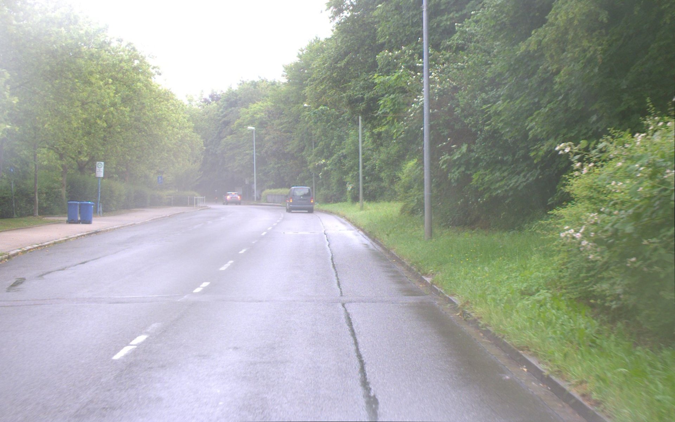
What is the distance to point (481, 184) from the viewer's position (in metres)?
27.9

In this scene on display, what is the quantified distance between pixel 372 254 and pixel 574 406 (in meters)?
19.5

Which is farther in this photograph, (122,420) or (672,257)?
(672,257)

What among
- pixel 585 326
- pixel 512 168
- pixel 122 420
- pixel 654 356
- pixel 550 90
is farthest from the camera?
pixel 512 168

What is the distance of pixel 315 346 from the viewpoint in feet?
38.8

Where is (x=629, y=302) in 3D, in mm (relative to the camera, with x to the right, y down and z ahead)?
(2757, 887, 11271)

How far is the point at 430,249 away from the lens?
24.7m

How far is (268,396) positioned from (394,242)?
21.9 metres

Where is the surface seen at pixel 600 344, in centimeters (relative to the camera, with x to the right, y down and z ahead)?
(211, 109, 960)

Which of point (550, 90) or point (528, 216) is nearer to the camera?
point (550, 90)

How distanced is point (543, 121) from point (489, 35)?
809 cm

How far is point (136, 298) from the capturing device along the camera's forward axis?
1687 cm

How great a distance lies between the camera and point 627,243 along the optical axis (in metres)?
9.29

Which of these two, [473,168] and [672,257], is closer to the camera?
[672,257]

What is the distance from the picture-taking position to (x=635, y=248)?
9.50 m

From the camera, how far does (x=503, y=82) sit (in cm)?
2810

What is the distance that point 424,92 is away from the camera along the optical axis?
31854 millimetres

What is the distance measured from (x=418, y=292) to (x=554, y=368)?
8530 millimetres

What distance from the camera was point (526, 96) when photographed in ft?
82.7

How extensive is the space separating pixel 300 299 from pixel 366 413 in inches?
319

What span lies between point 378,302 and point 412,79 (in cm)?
1570

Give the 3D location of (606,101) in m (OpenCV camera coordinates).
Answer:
(4.79, -1.85, 21.26)

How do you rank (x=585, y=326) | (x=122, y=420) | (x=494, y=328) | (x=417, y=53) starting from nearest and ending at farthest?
(x=122, y=420), (x=585, y=326), (x=494, y=328), (x=417, y=53)
